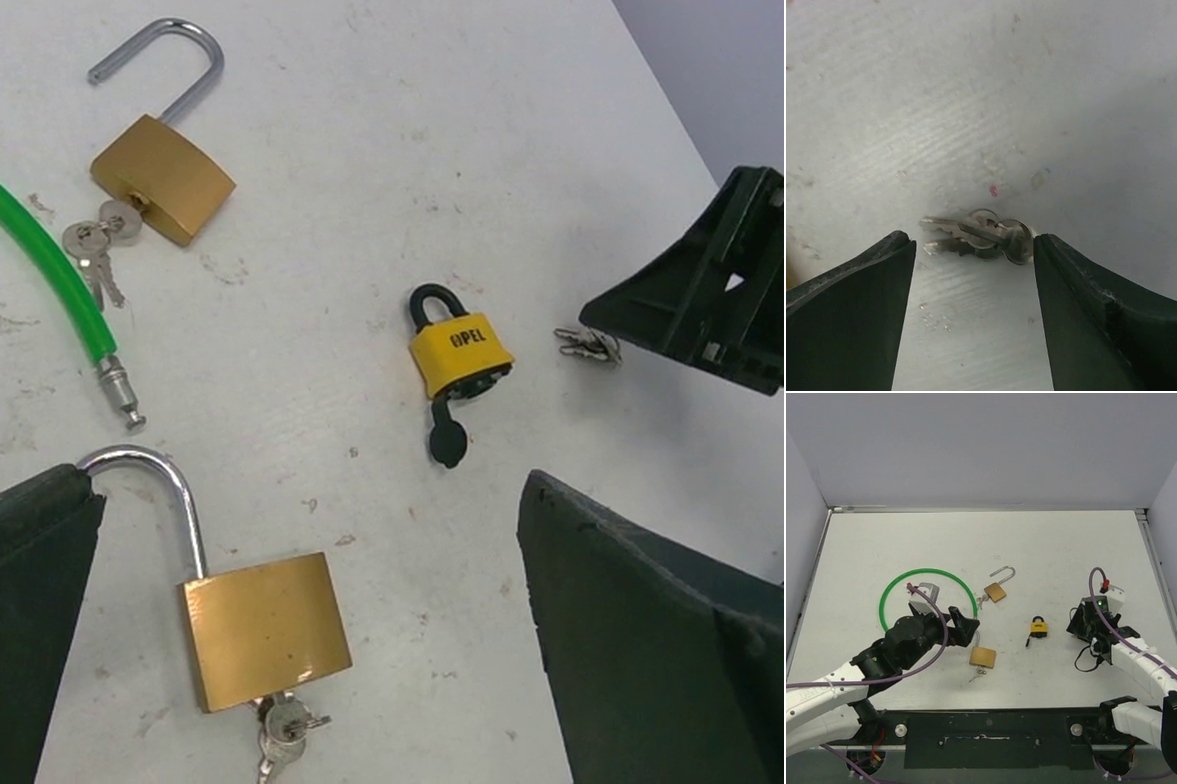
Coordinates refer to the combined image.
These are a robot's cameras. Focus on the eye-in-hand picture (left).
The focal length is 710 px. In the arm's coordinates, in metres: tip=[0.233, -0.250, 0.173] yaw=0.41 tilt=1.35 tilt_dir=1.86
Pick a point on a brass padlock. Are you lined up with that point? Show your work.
Brass padlock: at (266, 629)
Where the gripper would land if it went straight down: (121, 593)
Error right in the picture ≈ 0.056 m
Error up in the picture ≈ -0.011 m
Picture right, in the arm's axes = (cos(yaw), sin(yaw)) = (cos(0.41), sin(0.41)) = (0.917, 0.399)
Picture up, in the arm's axes = (-sin(yaw), cos(yaw)) = (-0.399, 0.917)
Move = error right × picture right + error up × picture up = 0.056 × (0.917, 0.399) + (-0.011) × (-0.399, 0.917) = (0.056, 0.012) m
New position = tip + move = (0.233, -0.250) + (0.056, 0.012) = (0.289, -0.238) m
Length of the move = √(0.056² + 0.012²) = 0.057 m
Lined up (within 0.02 m)? 0.057 ≥ 0.02, so no
